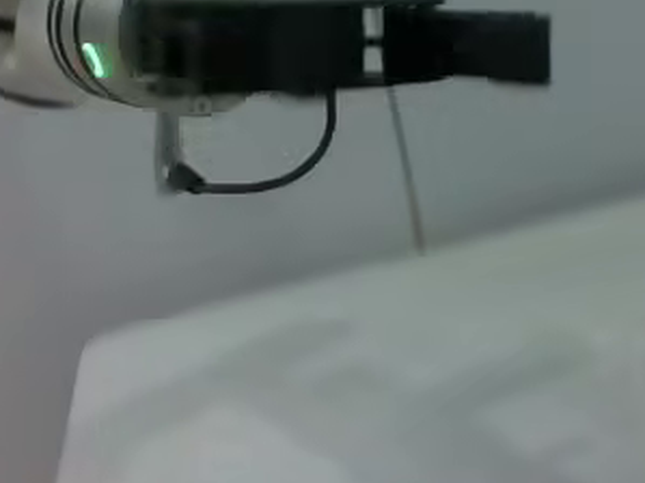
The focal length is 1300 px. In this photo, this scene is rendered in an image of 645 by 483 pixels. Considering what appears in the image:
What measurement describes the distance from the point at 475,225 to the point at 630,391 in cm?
28.5

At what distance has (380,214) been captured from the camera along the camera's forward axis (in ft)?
2.699

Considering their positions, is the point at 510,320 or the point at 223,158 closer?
the point at 510,320

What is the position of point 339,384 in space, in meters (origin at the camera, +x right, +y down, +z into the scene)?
(0.008, 0.068, 0.626)

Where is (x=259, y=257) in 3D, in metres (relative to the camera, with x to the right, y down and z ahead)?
(-0.039, 0.010, 0.826)

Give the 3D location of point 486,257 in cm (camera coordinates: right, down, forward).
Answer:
(9.7, 1.0, 77.1)

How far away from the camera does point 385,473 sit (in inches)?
20.80

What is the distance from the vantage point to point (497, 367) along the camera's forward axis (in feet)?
1.995

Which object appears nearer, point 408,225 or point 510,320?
point 510,320

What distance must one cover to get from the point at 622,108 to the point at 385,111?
0.151 m

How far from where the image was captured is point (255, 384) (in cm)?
64.8

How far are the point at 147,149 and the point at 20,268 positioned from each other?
107 mm

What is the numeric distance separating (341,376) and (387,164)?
0.212 m

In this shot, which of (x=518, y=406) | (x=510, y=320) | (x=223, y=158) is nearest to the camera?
(x=518, y=406)

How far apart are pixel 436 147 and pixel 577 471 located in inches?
13.74

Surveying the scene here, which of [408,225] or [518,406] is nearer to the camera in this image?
[518,406]

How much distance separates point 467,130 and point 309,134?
99 mm

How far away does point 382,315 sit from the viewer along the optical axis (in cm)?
71.0

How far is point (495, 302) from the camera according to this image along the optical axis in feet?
2.276

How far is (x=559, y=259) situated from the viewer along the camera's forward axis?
2.441 ft

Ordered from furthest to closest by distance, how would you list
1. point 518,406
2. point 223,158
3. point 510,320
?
point 223,158
point 510,320
point 518,406

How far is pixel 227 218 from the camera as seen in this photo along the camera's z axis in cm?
81.9

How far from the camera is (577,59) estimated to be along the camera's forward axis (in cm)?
80.4
